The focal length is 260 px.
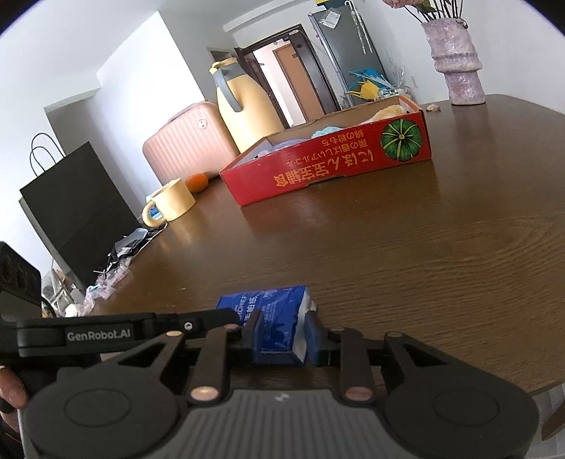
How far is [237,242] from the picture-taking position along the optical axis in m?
0.345

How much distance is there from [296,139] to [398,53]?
1921 mm

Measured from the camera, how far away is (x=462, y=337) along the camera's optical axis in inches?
4.73

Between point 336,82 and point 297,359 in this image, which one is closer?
point 297,359

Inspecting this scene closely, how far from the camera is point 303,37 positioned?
3472 mm

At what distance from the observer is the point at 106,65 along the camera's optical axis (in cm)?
224.8

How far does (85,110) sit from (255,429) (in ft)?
14.959

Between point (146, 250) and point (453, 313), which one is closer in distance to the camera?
point (453, 313)

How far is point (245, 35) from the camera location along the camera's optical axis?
11.485 feet

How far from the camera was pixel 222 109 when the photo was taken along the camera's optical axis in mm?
618

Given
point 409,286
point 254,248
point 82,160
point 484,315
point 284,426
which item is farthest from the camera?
point 82,160

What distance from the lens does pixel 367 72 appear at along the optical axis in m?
2.105

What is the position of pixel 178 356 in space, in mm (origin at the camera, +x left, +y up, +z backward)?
(37, -37, -83)

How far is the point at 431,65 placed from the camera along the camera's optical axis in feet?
3.375

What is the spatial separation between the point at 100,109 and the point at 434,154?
13.750 ft

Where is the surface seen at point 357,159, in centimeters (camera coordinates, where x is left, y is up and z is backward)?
(-10.4, 13.1, -33.9)

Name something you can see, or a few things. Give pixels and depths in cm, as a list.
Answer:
- cream mug (171,204): 59.8 cm
- yellow thermos jug (244,109): 59.1 cm

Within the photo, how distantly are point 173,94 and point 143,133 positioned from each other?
71.9 centimetres
